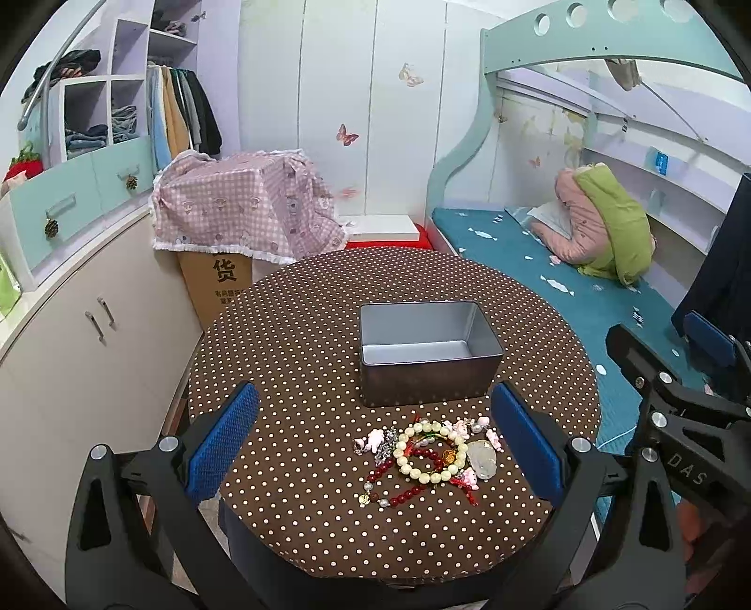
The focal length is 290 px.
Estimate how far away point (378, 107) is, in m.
1.333
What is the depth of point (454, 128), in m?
1.421
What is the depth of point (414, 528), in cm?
18.4
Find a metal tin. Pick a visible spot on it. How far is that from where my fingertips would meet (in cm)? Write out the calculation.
Where the fingertips would meet: at (374, 377), depth: about 13.1 cm
Metal tin: at (421, 352), depth: about 35.5 cm
Ahead = object depth - fingertip depth = 35.5 - 13.1 = 22.4 cm
Right of the fingertips: about 5.8 cm
Down from the fingertips: about 2.8 cm
Total distance = sqrt(ahead^2 + right^2 + down^2) = sqrt(22.4^2 + 5.8^2 + 2.8^2) = 23.3 cm
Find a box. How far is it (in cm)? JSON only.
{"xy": [215, 278], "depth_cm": 106.9}
